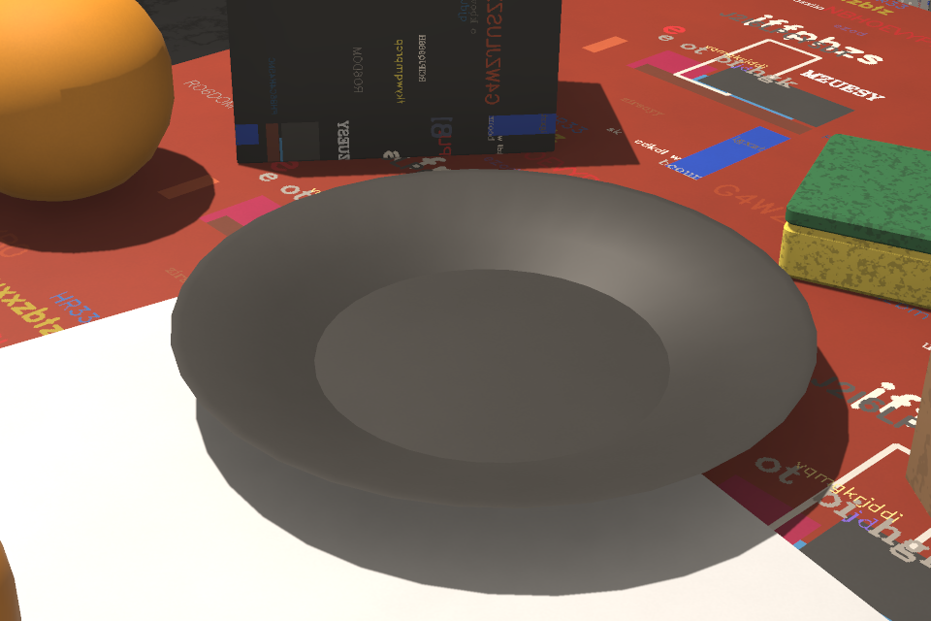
what depth is the surface at (2, 34) at
473 millimetres
I need to know: is the surface at (912, 447) nearer the camera than the surface at (369, 63) is?
yes
depth from camera for the surface at (398, 97)
539 millimetres
what's the real distance the surface at (495, 293) to the surface at (758, 409)
102 millimetres
